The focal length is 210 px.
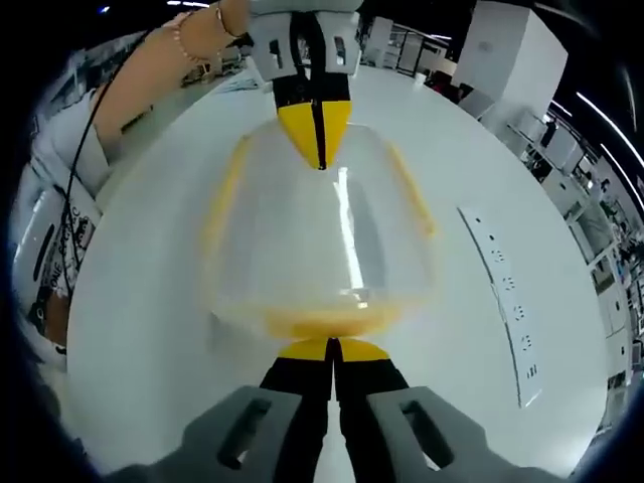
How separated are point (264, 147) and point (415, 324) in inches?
12.37

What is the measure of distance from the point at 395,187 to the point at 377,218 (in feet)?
0.23

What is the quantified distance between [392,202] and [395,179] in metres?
0.05

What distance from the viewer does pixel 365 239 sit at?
21.6cm

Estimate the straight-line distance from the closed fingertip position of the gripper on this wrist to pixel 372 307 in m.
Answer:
0.05

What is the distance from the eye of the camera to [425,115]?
0.54m

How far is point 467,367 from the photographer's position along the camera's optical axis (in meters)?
0.15

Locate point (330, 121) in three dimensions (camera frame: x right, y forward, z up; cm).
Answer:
(-0.1, 12.3, 8.2)

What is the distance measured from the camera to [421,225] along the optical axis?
0.24 m

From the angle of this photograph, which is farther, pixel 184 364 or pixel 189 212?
pixel 189 212

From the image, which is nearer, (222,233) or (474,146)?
(222,233)

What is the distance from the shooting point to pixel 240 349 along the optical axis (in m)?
0.14

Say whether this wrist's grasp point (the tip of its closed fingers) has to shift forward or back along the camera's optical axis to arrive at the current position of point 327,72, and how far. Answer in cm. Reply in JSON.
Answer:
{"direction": "back", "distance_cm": 2.0}

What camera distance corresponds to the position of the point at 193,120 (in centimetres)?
36.1

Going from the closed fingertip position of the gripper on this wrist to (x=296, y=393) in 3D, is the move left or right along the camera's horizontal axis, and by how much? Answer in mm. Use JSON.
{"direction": "left", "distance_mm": 24}

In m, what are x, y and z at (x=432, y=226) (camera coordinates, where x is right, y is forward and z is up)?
(0.123, 0.241, 0.022)

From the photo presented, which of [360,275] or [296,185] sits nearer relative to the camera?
[360,275]

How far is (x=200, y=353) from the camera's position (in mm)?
130

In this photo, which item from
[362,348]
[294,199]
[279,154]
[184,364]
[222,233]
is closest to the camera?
[362,348]

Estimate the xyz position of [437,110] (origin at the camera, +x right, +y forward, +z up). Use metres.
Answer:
(0.408, 0.632, 0.525)

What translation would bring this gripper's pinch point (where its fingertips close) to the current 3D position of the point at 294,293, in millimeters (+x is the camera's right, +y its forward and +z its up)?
(-43, 46, 14)

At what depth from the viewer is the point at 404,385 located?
0.06 metres

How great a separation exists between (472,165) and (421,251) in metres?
0.33

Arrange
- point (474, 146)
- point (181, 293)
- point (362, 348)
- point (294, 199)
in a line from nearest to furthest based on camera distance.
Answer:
point (362, 348)
point (181, 293)
point (294, 199)
point (474, 146)

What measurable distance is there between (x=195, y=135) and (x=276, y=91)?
1.112ft

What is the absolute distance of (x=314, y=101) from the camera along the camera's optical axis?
0.12m

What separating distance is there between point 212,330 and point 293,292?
0.08 metres
